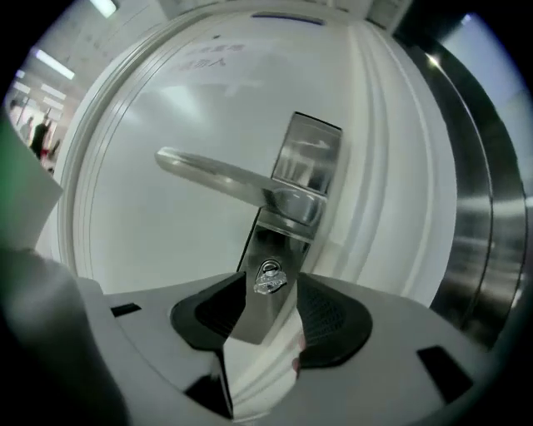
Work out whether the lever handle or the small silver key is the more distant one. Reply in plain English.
I'd go with the small silver key.
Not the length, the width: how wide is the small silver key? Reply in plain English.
About 3.6 cm, judging by the image.
